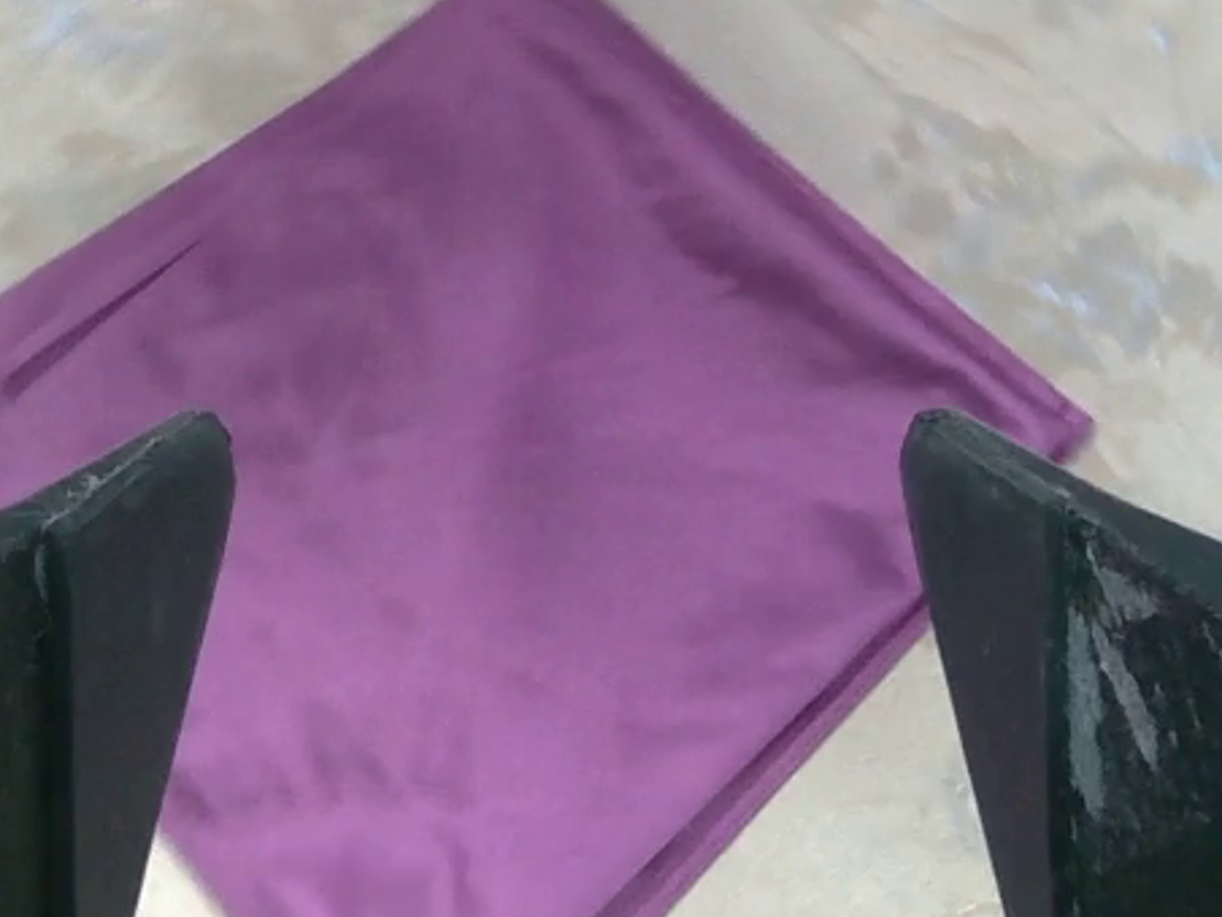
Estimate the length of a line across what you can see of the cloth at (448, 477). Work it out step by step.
Actual span ~ 26.3 cm
Opposite edges: (147, 200), (780, 782)
Span in the image = sqrt((780 - 147)**2 + (782 - 200)**2) = 860 px
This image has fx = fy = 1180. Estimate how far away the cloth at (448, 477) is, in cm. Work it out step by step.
Depth = focal length * actual span / span in the image = 1180 * 26.3 / 860 = 36.1 cm
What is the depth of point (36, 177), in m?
0.392
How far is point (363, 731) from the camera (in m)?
0.319
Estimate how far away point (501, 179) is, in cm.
38.0
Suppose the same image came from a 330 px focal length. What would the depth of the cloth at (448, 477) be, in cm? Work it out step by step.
Depth = focal length * actual span / span in the image = 330 * 26.3 / 860 = 10.1 cm
